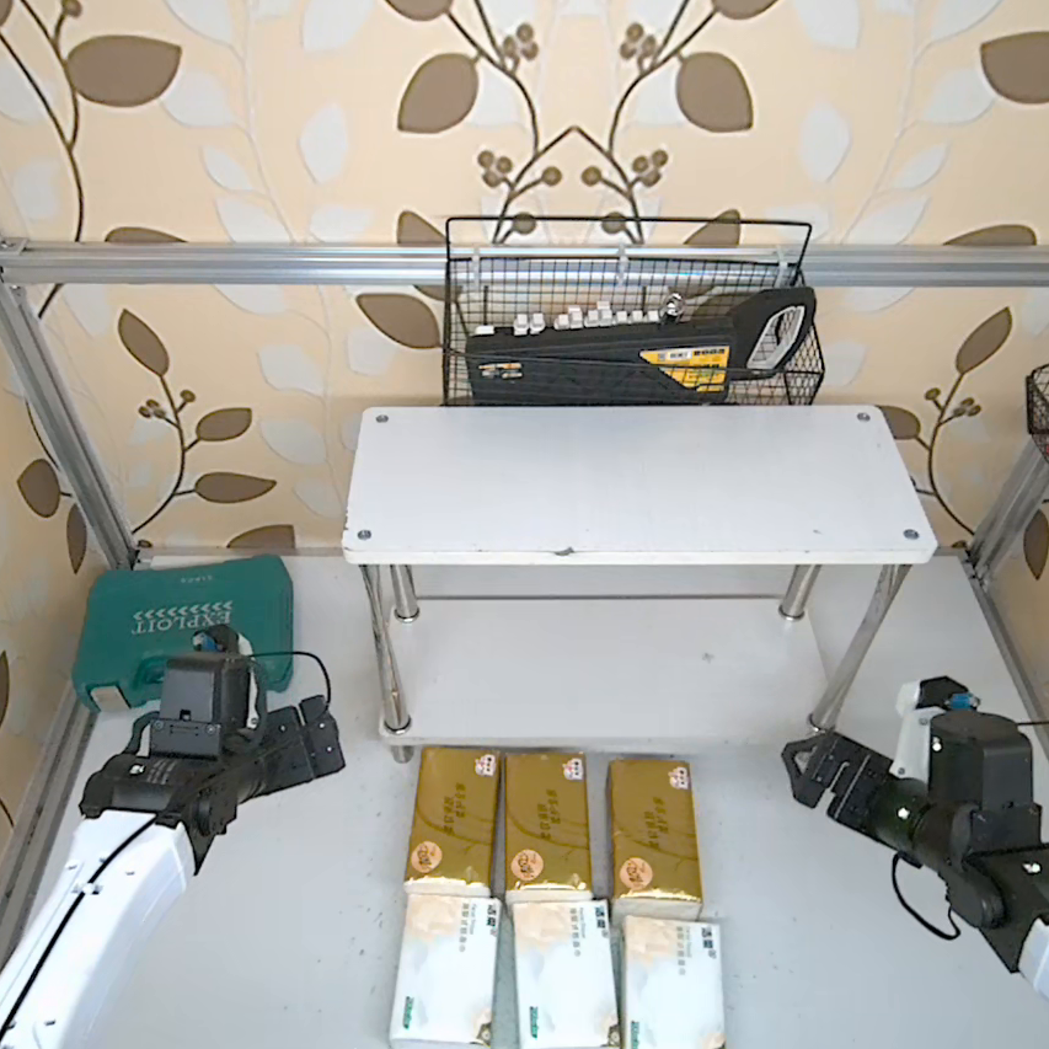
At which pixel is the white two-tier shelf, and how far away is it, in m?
(702, 572), 1.228 m
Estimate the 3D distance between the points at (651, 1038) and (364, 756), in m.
0.438
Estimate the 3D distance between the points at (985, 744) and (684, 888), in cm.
33.2
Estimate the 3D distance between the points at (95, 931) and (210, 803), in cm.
11.4
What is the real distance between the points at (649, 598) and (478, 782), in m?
0.319
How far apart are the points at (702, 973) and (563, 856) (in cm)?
16.3
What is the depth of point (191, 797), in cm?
56.3
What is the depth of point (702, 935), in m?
0.845
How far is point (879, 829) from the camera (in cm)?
72.9
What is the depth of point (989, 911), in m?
0.582
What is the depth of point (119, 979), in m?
0.494
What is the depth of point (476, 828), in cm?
90.6
